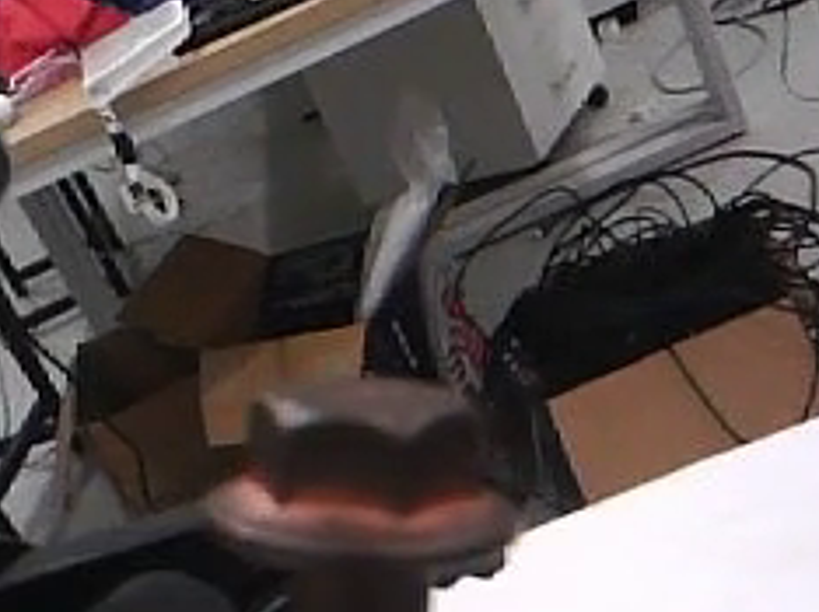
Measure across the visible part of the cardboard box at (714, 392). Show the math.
True span ≈ 30.0 cm
Endpoints: (567, 454), (812, 352)
Span in pixels = √((812 − 567)² + (454 − 352)²) = 265 px
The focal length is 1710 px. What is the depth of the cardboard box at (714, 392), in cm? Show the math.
Distance from the camera = focal length × true span / span in pixels = 1710 × 30.0 / 265 = 193.6 cm
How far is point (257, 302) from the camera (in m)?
2.226
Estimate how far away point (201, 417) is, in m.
2.264
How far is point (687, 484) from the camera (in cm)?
67.9
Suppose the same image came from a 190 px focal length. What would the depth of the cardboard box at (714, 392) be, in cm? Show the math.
Distance from the camera = focal length × true span / span in pixels = 190 × 30.0 / 265 = 21.5 cm
